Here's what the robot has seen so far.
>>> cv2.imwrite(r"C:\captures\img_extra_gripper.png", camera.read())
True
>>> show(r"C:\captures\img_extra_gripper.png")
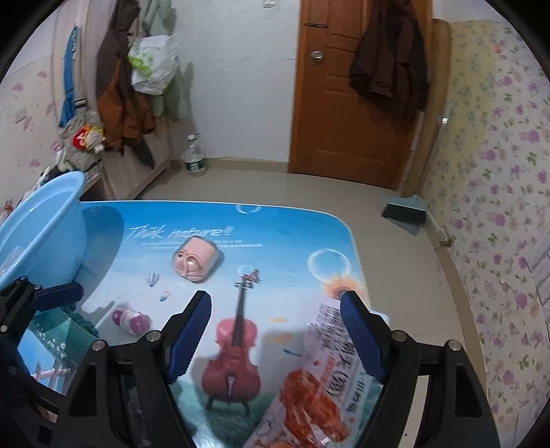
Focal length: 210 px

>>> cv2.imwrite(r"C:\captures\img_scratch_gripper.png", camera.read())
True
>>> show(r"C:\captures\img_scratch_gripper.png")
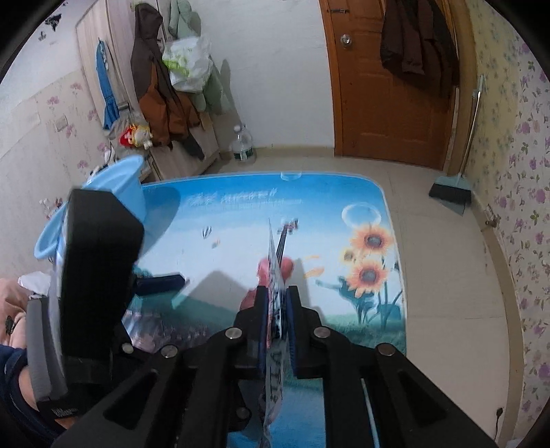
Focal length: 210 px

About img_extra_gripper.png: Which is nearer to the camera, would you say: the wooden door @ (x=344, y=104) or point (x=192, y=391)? Point (x=192, y=391).
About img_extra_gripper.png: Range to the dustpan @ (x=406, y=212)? 44.6 in.
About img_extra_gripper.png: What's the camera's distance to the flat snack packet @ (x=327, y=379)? 5.1 in.
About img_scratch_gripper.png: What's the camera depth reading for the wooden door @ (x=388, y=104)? 41.2 in.
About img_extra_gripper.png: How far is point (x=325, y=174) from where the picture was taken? 60.0 in.
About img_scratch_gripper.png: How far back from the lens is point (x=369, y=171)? 51.3 in.
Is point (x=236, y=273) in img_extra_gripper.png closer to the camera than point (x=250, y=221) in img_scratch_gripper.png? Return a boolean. True
